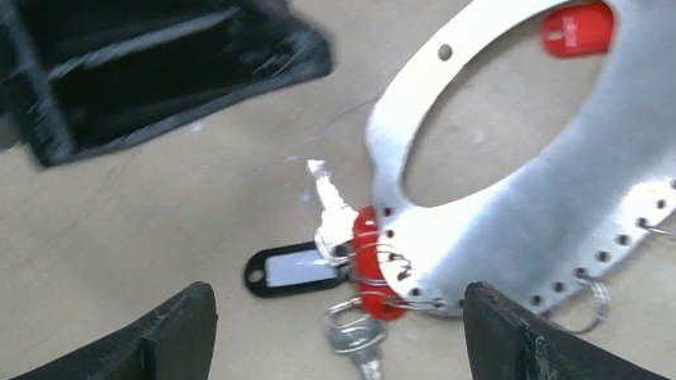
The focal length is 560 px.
> Horizontally speaking, is the silver key at (x=355, y=336) between the red tag at (x=577, y=27) and the right edge of the image?
No
> To crop this photo so the silver key at (x=355, y=336) is cut out but the red tag at (x=577, y=27) stays in, which side should be trimmed: right or left?
Left
> Scanning the photo from top to bottom, which of the red tag at (x=577, y=27) or the silver key at (x=355, y=336) would you reach last?
The silver key
